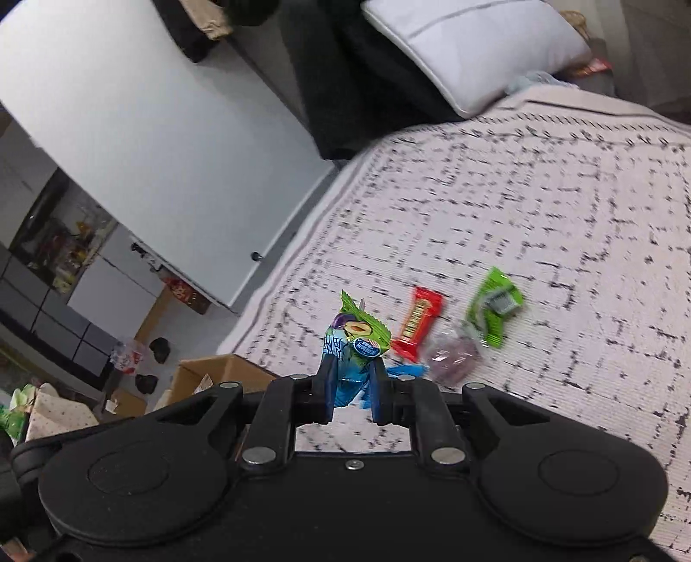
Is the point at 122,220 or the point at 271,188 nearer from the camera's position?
the point at 122,220

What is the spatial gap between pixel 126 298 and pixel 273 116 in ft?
5.835

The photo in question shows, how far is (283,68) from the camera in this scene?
3.818 ft

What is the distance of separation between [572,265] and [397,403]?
0.232m

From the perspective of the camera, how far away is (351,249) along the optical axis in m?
0.434

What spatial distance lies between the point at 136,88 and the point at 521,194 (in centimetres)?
142.5

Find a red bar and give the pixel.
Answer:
(421, 322)

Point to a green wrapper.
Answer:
(492,309)

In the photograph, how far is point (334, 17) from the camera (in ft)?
1.283

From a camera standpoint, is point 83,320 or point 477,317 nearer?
point 477,317

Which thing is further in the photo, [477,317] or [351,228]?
[351,228]

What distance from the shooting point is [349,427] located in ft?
0.949

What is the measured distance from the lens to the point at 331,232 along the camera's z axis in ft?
1.615

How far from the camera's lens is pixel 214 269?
134.3 centimetres

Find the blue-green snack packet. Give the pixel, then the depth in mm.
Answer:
(356,346), 135 mm

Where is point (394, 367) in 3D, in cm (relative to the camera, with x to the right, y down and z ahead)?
(3.6, 7.3, 27.9)

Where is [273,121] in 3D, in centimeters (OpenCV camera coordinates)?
(-38.3, -77.6, 136.4)

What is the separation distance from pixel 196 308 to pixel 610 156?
1.853 meters

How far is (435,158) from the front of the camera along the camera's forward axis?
432mm

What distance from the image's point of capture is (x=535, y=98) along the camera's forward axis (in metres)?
0.330
